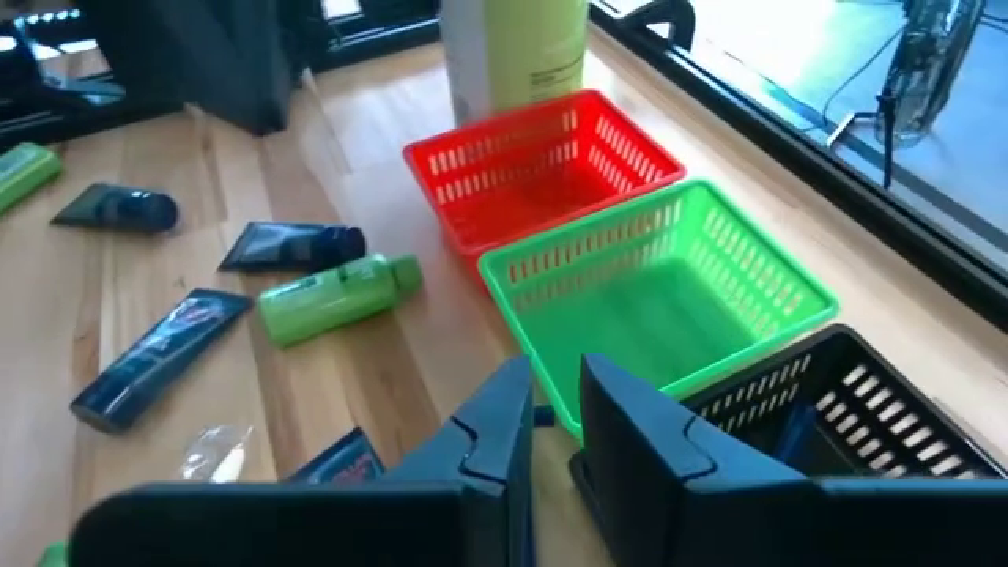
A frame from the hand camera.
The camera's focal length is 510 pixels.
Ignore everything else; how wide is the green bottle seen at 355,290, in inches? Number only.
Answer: 1.3
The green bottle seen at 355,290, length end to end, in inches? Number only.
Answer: 3.7
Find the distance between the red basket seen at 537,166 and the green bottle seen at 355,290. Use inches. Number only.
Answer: 6.7
